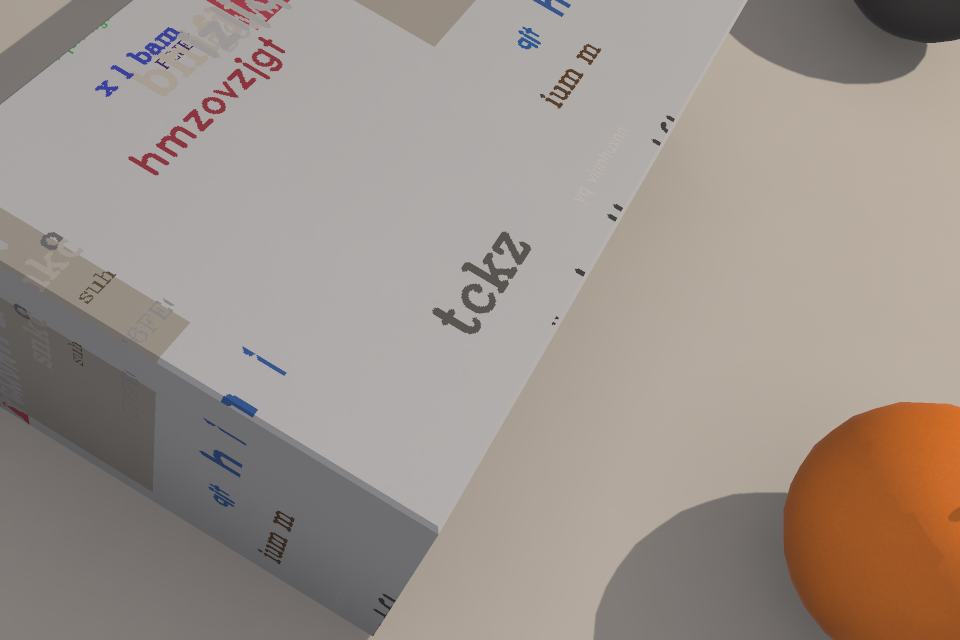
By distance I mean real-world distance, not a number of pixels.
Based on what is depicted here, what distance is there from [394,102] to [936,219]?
20.5cm

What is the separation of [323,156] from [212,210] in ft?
0.085

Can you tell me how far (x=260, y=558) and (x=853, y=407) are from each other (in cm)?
16.6

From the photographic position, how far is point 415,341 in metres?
0.187

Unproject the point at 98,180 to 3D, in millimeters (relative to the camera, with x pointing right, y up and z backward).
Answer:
(-68, 25, -188)

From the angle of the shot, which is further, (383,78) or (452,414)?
(383,78)

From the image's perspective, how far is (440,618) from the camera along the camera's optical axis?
0.224 meters

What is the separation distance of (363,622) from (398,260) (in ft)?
0.248

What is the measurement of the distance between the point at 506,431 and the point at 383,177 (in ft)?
0.252

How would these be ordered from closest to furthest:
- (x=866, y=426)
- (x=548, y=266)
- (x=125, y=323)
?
1. (x=125, y=323)
2. (x=548, y=266)
3. (x=866, y=426)

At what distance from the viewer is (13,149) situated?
186 millimetres

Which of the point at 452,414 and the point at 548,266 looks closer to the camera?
the point at 452,414

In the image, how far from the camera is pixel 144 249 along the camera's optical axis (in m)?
0.182

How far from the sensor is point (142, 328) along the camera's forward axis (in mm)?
174

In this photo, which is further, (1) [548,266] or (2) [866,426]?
(2) [866,426]

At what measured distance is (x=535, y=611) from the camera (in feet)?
0.756

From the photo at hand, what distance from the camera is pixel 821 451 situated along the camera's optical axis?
23.3 cm

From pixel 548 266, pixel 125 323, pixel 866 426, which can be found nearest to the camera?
pixel 125 323

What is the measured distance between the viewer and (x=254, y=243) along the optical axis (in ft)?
0.621

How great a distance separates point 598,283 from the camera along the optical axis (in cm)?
28.5

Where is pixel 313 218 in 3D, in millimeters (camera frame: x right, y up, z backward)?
(-31, 19, -196)

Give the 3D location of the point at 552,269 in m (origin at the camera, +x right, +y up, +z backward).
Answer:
(0.014, 0.010, -0.205)

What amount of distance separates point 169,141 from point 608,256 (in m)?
0.135
